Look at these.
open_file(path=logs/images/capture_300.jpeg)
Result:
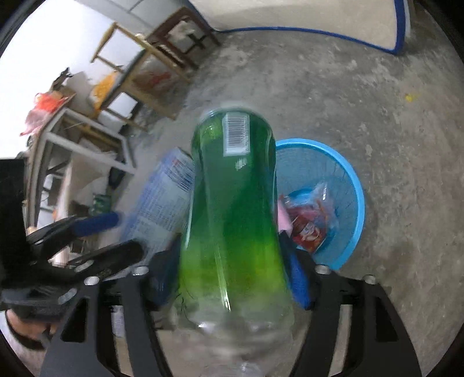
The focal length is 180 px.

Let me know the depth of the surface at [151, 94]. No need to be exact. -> 115 centimetres.
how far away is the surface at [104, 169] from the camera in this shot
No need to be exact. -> 132 centimetres.
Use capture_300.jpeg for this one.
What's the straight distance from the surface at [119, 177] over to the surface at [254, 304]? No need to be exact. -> 144 centimetres.
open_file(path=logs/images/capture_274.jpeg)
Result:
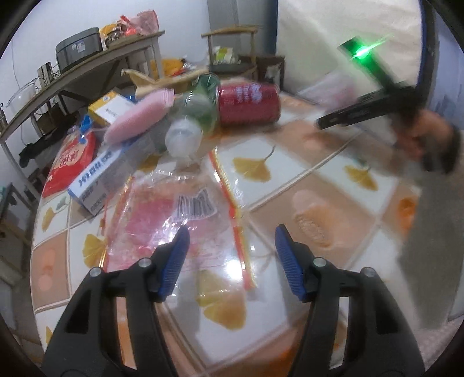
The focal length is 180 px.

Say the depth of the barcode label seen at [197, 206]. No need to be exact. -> 17 centimetres.
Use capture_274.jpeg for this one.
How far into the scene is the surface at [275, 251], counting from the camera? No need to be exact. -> 13 centimetres.
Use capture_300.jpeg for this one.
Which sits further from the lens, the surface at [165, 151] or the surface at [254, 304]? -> The surface at [165, 151].
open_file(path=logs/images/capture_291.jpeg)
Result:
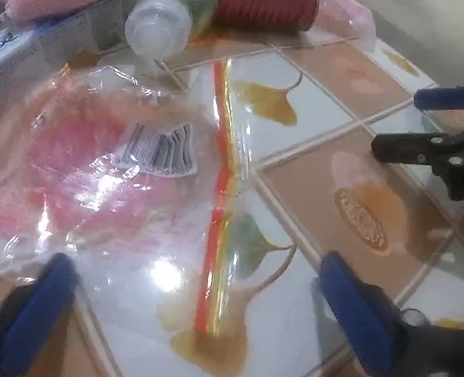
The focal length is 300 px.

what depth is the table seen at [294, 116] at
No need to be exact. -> 19 centimetres.
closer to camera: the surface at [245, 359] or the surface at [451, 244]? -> The surface at [245, 359].
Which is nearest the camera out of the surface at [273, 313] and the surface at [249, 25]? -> The surface at [273, 313].
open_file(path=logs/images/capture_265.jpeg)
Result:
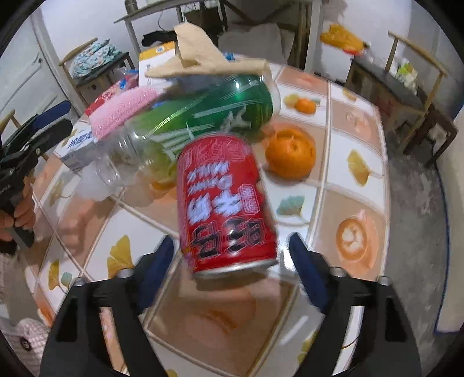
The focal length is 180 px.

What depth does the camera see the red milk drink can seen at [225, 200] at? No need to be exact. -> 10 centimetres.
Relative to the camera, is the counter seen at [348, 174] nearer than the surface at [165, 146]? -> No.
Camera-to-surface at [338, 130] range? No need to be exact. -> 21 centimetres.
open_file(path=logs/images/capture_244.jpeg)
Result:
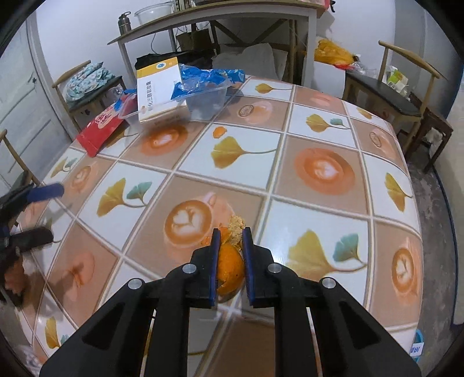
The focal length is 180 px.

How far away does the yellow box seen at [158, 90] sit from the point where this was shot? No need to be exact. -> 21 centimetres.
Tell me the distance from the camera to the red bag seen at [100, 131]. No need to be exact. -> 23 centimetres.
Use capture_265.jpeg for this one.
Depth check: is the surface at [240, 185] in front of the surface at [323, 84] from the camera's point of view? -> Yes.
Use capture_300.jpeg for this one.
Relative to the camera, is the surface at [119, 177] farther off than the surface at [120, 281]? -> Yes.
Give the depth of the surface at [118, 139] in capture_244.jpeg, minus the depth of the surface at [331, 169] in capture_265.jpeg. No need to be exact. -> 6 centimetres.
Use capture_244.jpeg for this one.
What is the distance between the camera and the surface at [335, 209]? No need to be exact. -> 14 centimetres.
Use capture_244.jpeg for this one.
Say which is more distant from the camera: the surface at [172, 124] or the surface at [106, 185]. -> The surface at [172, 124].
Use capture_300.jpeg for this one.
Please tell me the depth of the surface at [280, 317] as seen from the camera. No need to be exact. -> 7 centimetres.
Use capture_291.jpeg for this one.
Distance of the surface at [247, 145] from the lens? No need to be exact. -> 17 centimetres.
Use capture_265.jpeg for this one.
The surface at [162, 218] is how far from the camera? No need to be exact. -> 17 centimetres.
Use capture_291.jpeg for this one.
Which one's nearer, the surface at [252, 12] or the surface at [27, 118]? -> The surface at [27, 118].
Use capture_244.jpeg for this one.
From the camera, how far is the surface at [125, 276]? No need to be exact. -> 12 centimetres.
